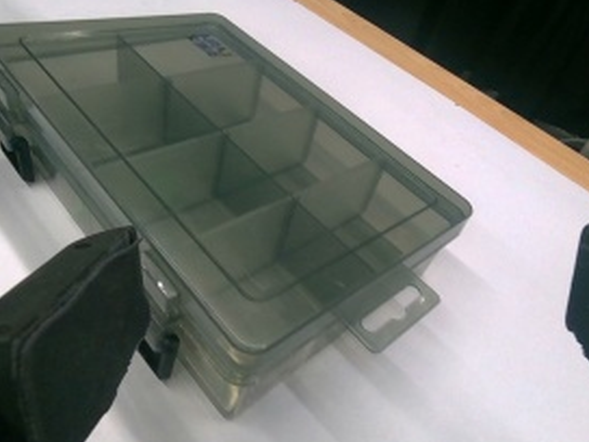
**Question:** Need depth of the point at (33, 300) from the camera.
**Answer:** ~6 cm

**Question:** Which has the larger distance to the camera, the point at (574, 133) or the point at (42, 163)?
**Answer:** the point at (574, 133)

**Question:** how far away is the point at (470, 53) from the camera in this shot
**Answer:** ~181 cm

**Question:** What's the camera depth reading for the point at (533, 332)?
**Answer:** ~23 cm

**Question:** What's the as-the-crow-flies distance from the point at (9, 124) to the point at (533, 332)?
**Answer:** ~26 cm

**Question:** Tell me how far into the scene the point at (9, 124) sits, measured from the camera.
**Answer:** ~20 cm

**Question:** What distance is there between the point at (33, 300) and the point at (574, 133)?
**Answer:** ~211 cm

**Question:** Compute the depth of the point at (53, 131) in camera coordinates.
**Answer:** ~18 cm

